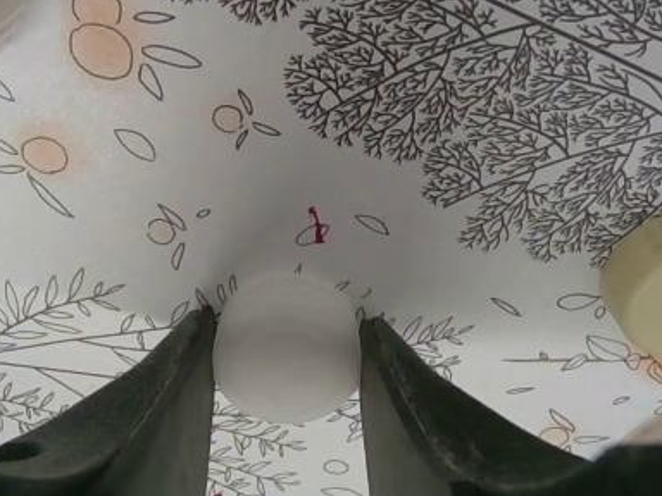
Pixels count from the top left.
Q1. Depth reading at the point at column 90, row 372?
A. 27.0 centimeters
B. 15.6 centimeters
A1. B. 15.6 centimeters

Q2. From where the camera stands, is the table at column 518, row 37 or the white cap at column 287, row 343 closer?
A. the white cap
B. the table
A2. B. the table

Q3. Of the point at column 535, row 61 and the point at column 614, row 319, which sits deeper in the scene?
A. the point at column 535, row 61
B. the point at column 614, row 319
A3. B. the point at column 614, row 319

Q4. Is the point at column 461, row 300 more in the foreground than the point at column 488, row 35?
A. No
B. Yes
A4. A. No

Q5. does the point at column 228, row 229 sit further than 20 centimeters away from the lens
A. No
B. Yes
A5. A. No

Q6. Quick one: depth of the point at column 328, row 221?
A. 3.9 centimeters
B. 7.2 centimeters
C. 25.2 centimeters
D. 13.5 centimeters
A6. D. 13.5 centimeters

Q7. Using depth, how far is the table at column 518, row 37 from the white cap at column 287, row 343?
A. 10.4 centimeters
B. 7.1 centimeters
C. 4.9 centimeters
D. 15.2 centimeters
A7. B. 7.1 centimeters

